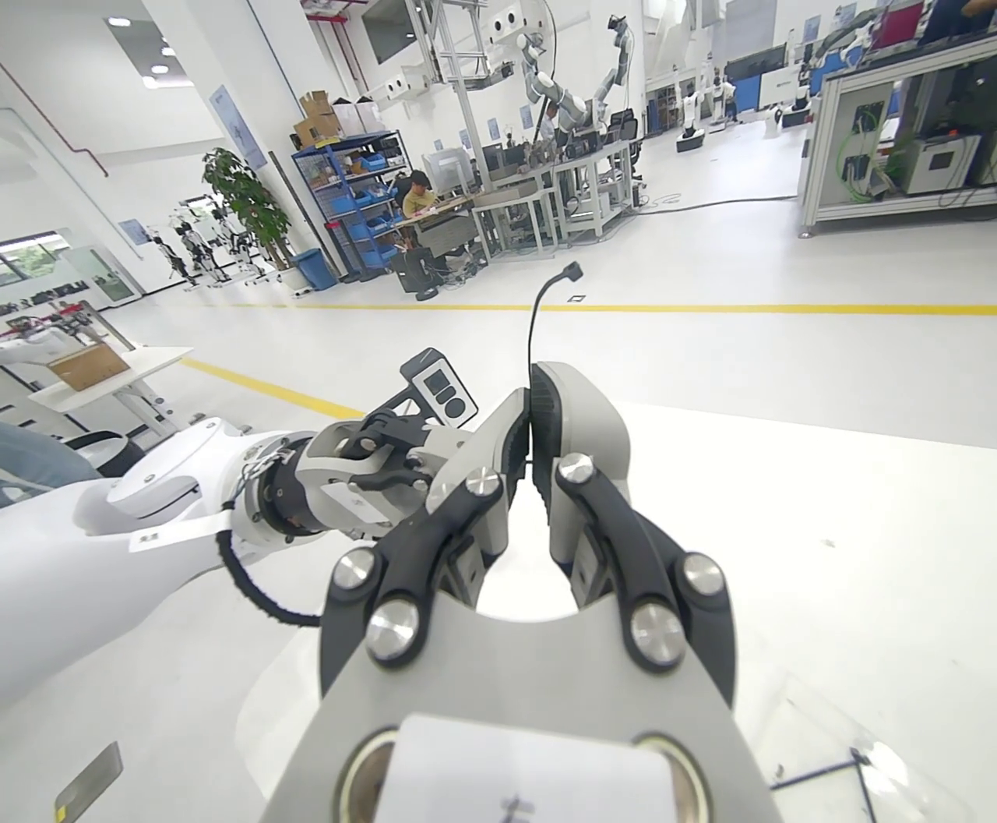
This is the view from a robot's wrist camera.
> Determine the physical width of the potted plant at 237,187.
54 centimetres
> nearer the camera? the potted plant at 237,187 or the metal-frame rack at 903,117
The metal-frame rack
